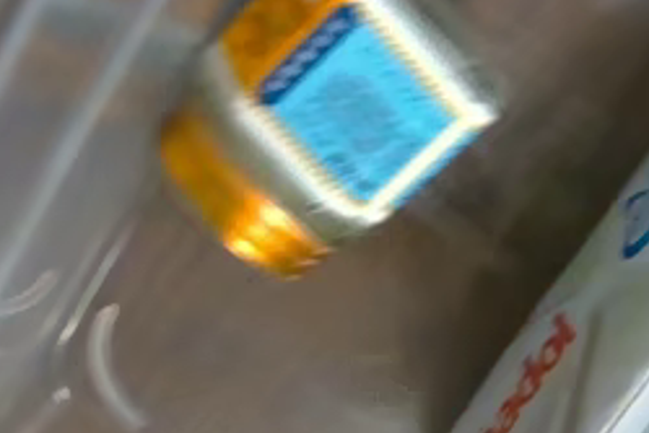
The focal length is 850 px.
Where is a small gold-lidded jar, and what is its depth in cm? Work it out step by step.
Pixel: (341, 97)
Opposite edges: (237, 17), (405, 198)
Size in pixels = sqrt((405 - 237)**2 + (198 - 17)**2) = 247 px
True size ~ 4.1 cm
Depth = focal length * true size / size in pixels = 850 * 4.1 / 247 = 14.1 cm
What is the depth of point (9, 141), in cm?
18.4
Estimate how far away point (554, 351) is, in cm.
15.9
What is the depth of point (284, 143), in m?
0.135
